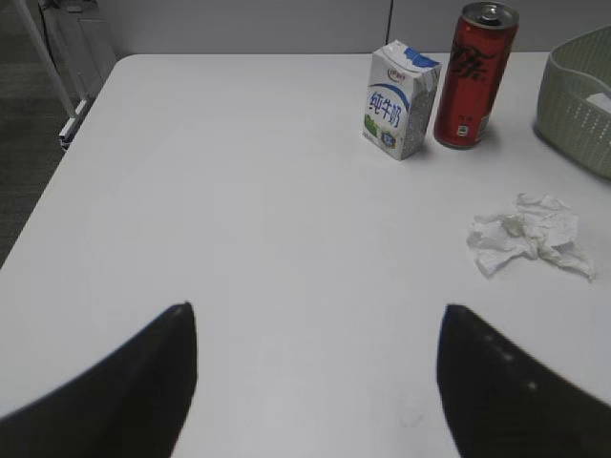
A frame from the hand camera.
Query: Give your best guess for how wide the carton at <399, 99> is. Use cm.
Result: ~7.1 centimetres
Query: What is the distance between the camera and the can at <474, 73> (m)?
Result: ~0.465 metres
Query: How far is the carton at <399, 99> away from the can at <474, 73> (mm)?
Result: ~76 millimetres
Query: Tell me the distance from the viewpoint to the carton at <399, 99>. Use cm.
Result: ~48.1 centimetres
